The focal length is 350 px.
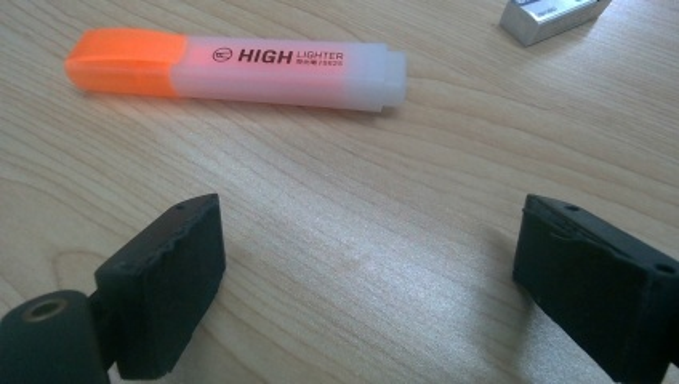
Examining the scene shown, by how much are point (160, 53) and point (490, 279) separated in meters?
0.131

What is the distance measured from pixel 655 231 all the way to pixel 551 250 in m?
0.058

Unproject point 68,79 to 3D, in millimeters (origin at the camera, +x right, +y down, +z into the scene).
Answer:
(-107, -44, 136)

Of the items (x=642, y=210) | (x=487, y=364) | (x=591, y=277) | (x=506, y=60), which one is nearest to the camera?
(x=591, y=277)

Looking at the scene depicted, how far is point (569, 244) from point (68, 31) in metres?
0.199

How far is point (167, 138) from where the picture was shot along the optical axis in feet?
0.401

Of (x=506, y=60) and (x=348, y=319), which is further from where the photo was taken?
(x=506, y=60)

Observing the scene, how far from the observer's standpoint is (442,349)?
9.0 centimetres

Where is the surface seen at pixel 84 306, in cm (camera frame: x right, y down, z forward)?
(-3.8, 1.7, 5.2)

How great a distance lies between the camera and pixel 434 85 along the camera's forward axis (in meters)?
0.134

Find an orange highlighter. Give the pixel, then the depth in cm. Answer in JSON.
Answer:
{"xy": [233, 68], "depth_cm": 11.9}

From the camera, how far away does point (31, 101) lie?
0.131m

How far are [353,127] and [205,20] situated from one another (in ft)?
0.287

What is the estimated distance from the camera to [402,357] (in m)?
0.089

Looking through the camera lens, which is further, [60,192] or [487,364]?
[60,192]

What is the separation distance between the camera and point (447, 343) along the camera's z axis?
0.296 feet

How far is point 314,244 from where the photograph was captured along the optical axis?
103 mm

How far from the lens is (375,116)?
0.127 m
